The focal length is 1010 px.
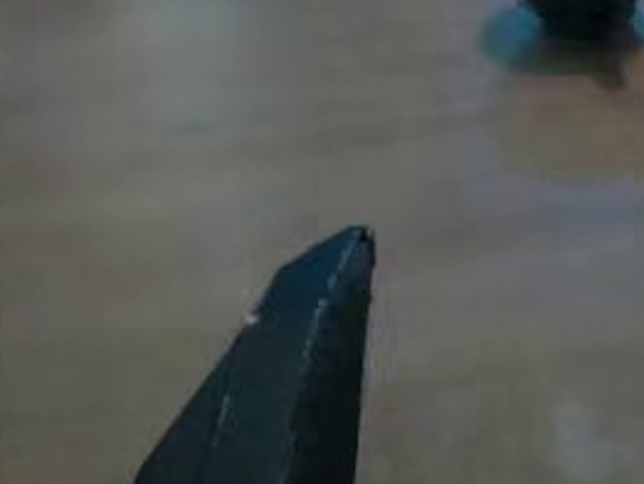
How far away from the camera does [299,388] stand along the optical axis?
0.263 ft

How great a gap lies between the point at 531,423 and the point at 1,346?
0.214m

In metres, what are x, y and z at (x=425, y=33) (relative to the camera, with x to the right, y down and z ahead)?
(0.058, -0.118, 0.566)

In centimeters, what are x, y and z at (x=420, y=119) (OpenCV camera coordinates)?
(4.9, -6.0, 49.6)

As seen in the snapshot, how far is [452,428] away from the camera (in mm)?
340

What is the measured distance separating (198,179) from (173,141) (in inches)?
1.65

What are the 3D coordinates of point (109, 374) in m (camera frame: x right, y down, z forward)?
(-0.076, 0.048, 0.400)

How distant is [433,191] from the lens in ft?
1.470

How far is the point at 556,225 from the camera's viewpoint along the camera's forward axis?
1.348 feet

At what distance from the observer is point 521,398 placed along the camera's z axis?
0.342m

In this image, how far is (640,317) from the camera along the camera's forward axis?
0.359m

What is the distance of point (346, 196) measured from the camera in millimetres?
458

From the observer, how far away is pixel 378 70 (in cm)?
54.3

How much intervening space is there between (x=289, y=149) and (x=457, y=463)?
0.214 m

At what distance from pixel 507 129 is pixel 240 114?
14.3 centimetres

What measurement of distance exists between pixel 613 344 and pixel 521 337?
3.3 cm

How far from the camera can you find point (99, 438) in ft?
1.228

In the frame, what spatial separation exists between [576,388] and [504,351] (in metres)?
0.031
